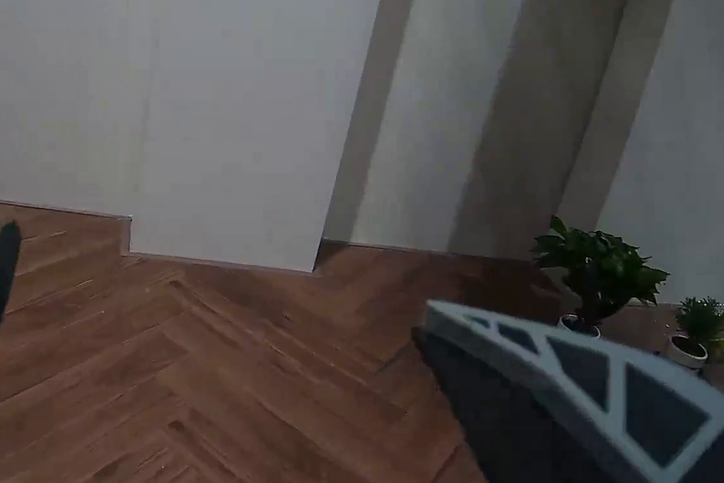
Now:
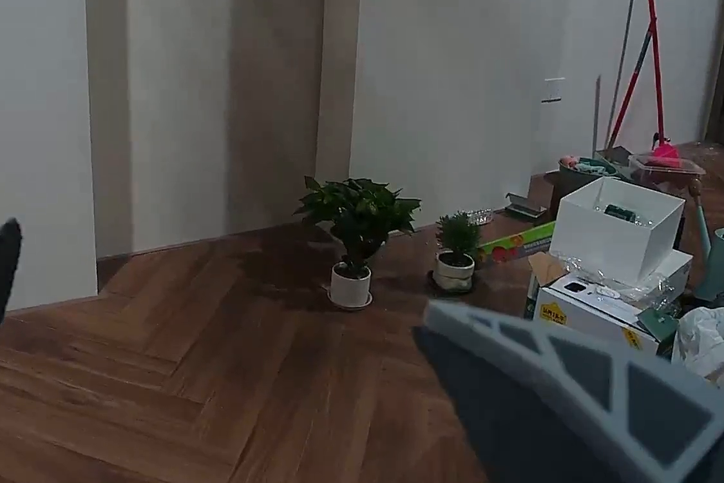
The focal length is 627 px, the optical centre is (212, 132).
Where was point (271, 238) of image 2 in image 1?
[491, 270]
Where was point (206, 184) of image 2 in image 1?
[440, 197]
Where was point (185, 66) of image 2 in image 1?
[454, 71]
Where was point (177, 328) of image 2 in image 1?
[387, 329]
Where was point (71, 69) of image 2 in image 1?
[351, 48]
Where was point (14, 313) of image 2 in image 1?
[232, 265]
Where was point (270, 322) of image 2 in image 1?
hidden
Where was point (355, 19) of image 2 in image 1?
[648, 66]
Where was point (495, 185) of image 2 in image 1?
out of view
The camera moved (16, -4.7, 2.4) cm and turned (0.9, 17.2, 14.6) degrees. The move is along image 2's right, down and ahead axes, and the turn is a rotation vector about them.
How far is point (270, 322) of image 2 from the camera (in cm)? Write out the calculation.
Same point in image 1: hidden, so can't triangulate
Estimated depth ≈ 153.6 cm
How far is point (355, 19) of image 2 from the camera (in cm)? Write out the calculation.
Same point in image 1: (648, 66)
Lens distortion: too large to triangulate
Estimated depth ≈ 182.8 cm
